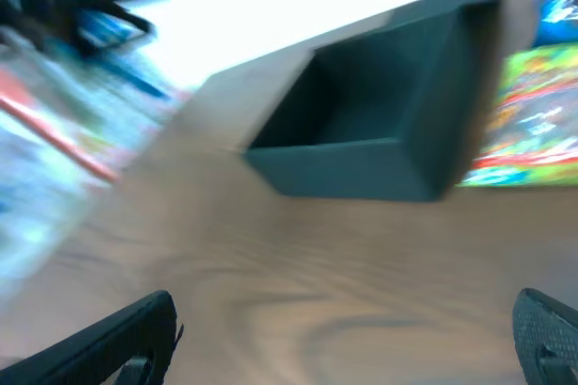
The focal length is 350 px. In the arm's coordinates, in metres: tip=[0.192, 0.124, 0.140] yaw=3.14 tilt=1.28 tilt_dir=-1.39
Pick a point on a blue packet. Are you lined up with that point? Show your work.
Blue packet: pixel (576, 20)
Spot straight below the gripper: below the picture
Offset right in the picture ≈ 0.174 m
Offset up in the picture ≈ 0.286 m
Picture right, in the arm's axes = (cos(yaw), sin(yaw)) = (cos(3.14), sin(3.14)) = (-1.000, 0.002)
Picture up, in the arm's axes = (-sin(yaw), cos(yaw)) = (-0.002, -1.000)
Move = offset right × picture right + offset up × picture up = 0.174 × (-1.000, 0.002) + 0.286 × (-0.002, -1.000) = (-0.175, -0.286) m
Target = tip + move = (0.192, 0.124) + (-0.175, -0.286) = (0.017, -0.162) m
Length of the move = √((-0.175)² + (-0.286)²) = 0.335 m
Lined up (within 0.02 m)? 0.335 ≥ 0.02, so no
